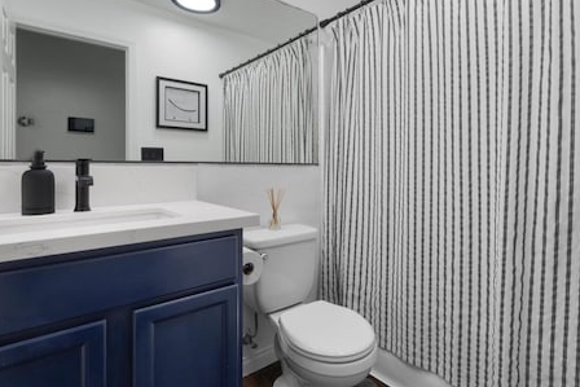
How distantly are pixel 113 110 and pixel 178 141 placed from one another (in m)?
0.27

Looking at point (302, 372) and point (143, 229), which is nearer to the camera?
point (143, 229)

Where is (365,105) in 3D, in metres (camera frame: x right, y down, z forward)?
(0.40, -0.47, 1.69)

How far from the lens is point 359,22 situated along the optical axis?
170 cm

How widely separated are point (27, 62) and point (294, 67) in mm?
1178

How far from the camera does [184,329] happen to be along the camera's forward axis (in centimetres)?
98

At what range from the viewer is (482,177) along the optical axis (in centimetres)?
122

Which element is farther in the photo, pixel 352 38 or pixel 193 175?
pixel 352 38

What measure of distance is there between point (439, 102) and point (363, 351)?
102 cm

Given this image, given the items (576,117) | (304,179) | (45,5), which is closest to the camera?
(576,117)

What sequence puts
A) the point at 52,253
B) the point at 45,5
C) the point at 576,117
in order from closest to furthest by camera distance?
the point at 52,253 < the point at 576,117 < the point at 45,5

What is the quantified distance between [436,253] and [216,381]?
95 centimetres

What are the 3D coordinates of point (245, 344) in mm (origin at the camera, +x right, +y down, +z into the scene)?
(-212, 754, 1780)

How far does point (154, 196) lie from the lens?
1.40 meters

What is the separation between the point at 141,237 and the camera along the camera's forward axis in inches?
34.6

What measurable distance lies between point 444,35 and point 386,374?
5.37ft

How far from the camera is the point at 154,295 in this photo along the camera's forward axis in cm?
93

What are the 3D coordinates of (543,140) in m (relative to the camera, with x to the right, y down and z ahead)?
(0.85, -0.18, 1.03)

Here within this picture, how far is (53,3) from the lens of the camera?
4.11ft

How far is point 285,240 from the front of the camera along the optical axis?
5.24 feet

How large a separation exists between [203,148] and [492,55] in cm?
128

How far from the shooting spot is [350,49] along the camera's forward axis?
1770 millimetres

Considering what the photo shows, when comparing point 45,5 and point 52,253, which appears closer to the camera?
point 52,253
